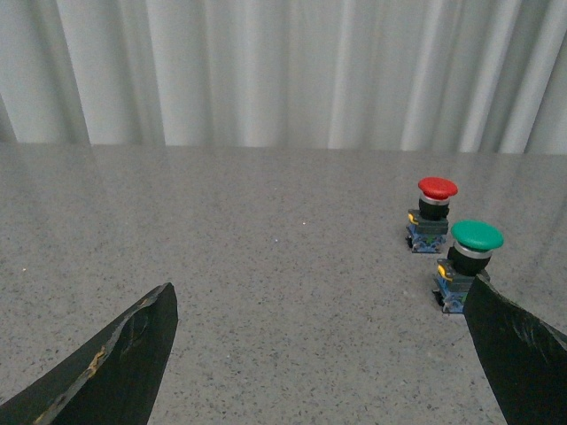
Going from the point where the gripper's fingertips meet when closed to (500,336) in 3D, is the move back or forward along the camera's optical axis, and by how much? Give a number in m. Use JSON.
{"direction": "back", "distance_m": 0.017}

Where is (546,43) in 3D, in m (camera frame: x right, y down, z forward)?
(0.435, -0.288, 0.580)

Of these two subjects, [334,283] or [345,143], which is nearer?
[334,283]

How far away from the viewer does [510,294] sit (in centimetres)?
32.3

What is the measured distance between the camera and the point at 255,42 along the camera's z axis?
0.595m

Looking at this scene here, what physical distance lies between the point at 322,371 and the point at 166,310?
18.7cm

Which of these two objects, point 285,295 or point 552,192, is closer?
point 285,295

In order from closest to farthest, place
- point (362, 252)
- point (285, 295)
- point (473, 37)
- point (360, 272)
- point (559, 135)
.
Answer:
point (285, 295) → point (360, 272) → point (362, 252) → point (473, 37) → point (559, 135)

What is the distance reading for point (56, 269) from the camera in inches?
13.72

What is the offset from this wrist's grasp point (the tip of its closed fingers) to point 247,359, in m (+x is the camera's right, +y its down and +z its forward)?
(-0.036, 0.085, 0.155)

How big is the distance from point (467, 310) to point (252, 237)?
1.032 feet

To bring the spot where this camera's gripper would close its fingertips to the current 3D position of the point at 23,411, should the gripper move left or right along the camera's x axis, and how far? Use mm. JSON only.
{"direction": "left", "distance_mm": 53}

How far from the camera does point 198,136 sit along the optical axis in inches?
27.11

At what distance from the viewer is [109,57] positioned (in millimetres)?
624

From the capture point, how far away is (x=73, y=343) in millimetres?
269

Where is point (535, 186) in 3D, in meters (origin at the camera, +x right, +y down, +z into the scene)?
(0.386, -0.048, 0.536)

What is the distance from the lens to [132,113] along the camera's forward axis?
68.3 centimetres

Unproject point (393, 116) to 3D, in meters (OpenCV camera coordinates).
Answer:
(0.208, -0.190, 0.661)

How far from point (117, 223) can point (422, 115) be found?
54.4 centimetres

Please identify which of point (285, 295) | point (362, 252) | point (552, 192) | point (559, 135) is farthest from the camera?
point (559, 135)

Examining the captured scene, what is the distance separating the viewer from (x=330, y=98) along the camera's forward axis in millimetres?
642

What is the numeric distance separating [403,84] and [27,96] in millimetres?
693

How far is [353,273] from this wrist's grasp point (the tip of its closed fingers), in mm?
254

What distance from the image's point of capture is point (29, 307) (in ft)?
0.993

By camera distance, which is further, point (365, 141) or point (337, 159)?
point (365, 141)

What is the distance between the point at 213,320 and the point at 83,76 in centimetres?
55.9

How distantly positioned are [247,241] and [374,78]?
1.375ft
